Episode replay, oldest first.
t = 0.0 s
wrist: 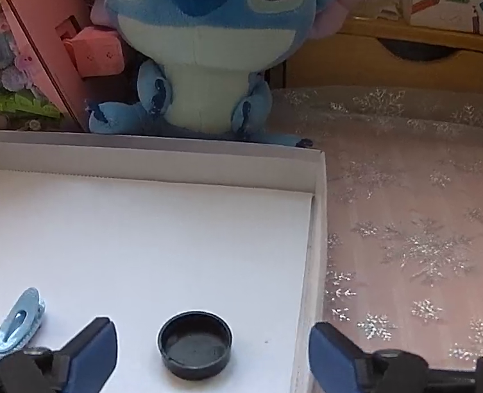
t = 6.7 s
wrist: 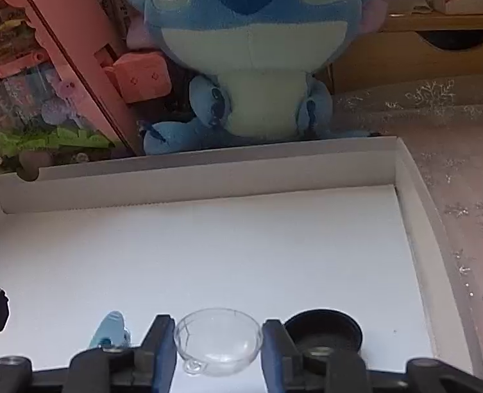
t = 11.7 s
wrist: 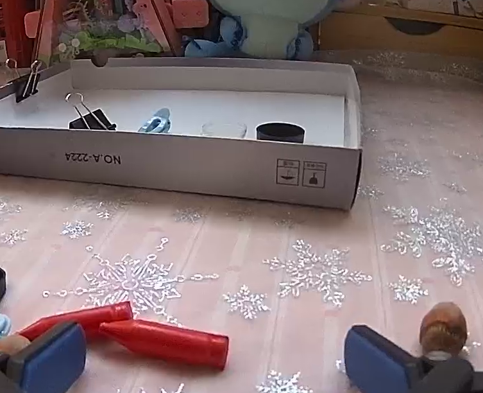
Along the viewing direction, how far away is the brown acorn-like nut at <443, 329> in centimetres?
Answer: 16
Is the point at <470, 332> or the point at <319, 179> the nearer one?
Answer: point at <470, 332>
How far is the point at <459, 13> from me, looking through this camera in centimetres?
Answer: 52
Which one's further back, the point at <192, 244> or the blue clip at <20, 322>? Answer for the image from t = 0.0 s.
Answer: point at <192, 244>
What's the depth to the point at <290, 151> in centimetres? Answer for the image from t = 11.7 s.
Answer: 25
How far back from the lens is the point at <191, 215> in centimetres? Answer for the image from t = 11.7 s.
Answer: 25
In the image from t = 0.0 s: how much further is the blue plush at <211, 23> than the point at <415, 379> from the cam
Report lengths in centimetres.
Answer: 20
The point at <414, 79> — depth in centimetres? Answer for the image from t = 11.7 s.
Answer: 51
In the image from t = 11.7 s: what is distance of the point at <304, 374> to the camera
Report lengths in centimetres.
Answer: 16
